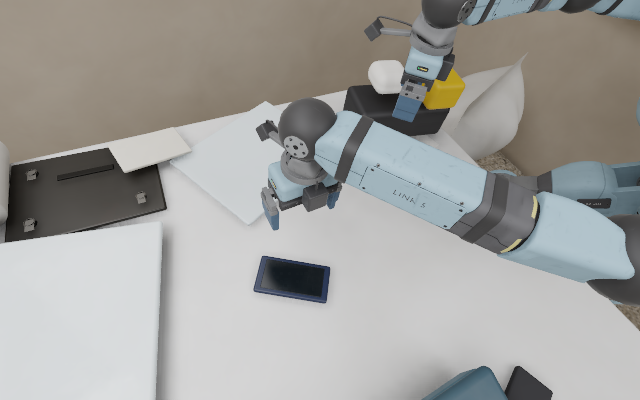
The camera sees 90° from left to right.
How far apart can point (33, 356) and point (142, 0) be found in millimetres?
1245

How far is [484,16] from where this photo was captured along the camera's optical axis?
19.84 inches

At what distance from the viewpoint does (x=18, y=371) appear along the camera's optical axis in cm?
43.4

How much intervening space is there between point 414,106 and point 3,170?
74.3cm

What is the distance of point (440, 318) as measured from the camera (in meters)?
0.575

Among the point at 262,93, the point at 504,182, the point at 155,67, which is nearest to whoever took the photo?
the point at 504,182

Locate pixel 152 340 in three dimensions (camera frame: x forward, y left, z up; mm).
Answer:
(470, 244, -205)

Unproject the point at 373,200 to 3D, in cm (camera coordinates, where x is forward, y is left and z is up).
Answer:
(71.1, -11.8, -0.1)

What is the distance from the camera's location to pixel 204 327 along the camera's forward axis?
51.8cm

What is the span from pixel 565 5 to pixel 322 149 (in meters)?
0.660

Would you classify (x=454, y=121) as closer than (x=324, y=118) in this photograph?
No

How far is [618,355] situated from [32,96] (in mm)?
1934

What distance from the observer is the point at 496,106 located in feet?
4.321

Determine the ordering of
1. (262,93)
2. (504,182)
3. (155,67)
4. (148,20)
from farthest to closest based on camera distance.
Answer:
(262,93), (155,67), (148,20), (504,182)

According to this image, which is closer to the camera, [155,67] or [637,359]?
[637,359]

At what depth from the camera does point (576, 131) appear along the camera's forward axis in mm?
1612

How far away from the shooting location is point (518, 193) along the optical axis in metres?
0.356

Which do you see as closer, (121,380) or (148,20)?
(121,380)

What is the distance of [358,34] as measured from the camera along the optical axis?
1.766m

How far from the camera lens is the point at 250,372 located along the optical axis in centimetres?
48.9

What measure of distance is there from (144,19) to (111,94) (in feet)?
1.206

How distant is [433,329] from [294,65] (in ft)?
5.053

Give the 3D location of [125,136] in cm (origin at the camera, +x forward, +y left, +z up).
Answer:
(159.2, 96.0, 31.4)
